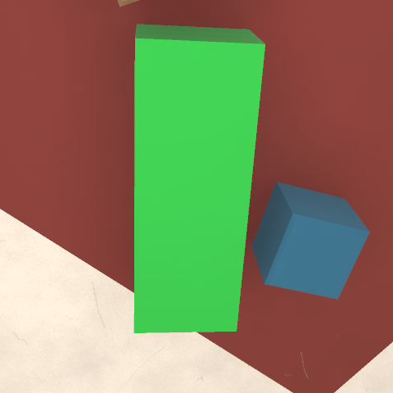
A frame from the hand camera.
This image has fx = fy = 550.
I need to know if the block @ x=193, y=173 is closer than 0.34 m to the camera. yep
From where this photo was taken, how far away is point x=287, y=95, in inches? about 9.3 in
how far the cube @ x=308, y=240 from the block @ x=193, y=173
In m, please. about 0.057 m
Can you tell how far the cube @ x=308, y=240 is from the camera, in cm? about 22.8 cm
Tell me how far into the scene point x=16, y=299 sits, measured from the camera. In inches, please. about 10.6 in
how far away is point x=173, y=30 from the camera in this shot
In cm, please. about 20.9 cm
